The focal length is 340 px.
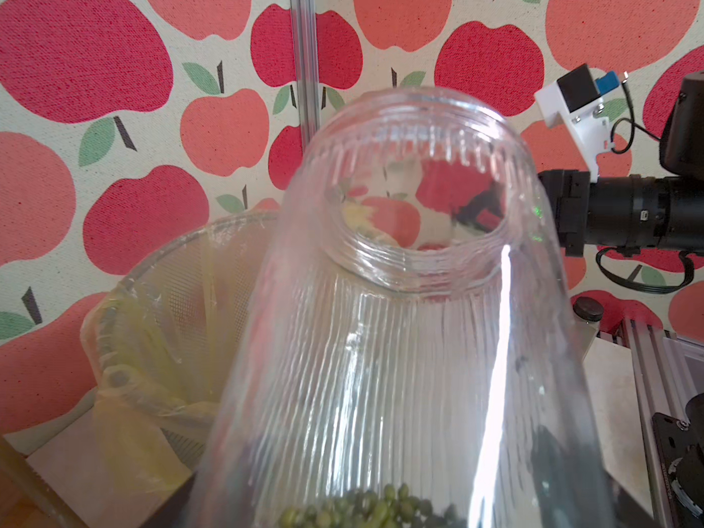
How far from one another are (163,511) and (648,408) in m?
0.649

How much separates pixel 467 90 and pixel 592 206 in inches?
17.02

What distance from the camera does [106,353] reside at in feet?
0.780

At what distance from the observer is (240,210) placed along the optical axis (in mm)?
700

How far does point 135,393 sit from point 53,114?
1.250ft

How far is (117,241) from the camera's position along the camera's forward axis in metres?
0.525

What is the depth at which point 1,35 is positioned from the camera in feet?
1.252

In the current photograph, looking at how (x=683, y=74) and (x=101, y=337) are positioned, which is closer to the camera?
(x=101, y=337)

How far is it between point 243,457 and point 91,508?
0.466 m

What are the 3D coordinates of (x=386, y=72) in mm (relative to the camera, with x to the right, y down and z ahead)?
(70, -350, 644)

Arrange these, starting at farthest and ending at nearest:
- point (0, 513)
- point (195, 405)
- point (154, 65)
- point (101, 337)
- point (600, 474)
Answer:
1. point (154, 65)
2. point (0, 513)
3. point (101, 337)
4. point (195, 405)
5. point (600, 474)

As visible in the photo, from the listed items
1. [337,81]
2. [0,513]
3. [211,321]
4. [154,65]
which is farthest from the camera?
[337,81]

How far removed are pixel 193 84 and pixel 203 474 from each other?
603 mm

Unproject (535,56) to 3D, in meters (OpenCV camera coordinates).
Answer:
(0.295, -0.313, 0.498)

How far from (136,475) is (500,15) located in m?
0.675

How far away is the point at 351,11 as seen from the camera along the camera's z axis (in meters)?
0.627

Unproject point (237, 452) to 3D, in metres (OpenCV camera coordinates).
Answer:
(-0.028, 0.044, 0.092)

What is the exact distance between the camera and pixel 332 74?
70.9 cm

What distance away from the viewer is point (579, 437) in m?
0.096

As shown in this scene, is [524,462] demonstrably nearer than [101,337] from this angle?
Yes

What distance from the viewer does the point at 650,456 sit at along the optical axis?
41.4cm

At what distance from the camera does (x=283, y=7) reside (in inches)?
25.55
